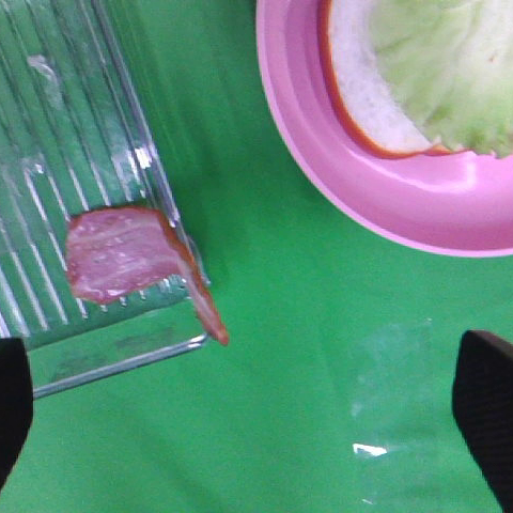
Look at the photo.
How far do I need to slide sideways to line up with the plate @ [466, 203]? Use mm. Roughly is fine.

115 mm to the right.

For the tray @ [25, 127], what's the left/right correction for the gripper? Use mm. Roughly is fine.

106 mm to the left.

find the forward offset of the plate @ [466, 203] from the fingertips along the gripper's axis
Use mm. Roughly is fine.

151 mm.

